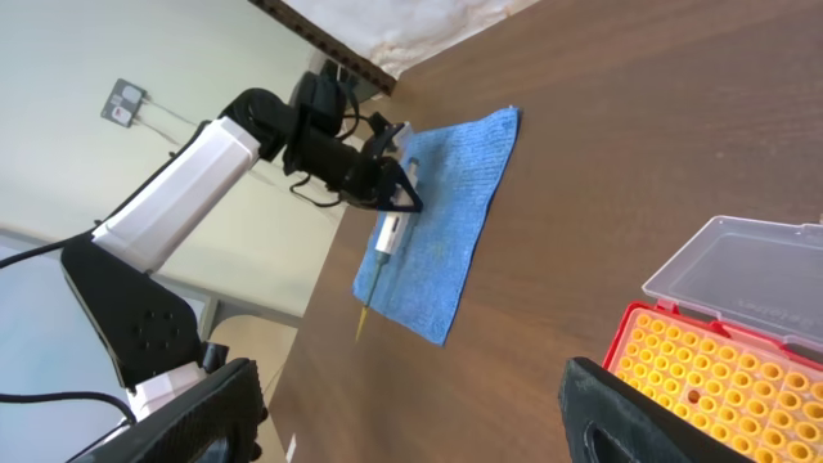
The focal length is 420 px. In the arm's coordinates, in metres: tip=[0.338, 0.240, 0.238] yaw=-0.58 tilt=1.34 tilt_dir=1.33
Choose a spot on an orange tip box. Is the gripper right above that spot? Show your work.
Orange tip box: pixel (720, 373)
Spot straight below the gripper: below the image
Error right in the image ≈ -0.002 m
Error up in the image ≈ 0.041 m
Image right, in the arm's axes = (cos(yaw), sin(yaw)) = (cos(-0.58), sin(-0.58)) = (0.836, -0.548)
Image up, in the arm's axes = (-sin(yaw), cos(yaw)) = (0.548, 0.836)
Move = error right × image right + error up × image up = -0.002 × (0.836, -0.548) + 0.041 × (0.548, 0.836) = (0.021, 0.035) m
Goal = tip + move = (0.338, 0.240) + (0.021, 0.035) = (0.359, 0.275) m
Distance to move = √(0.021² + 0.035²) = 0.041 m
Lined up (within 0.02 m)? 0.041 ≥ 0.02, so no
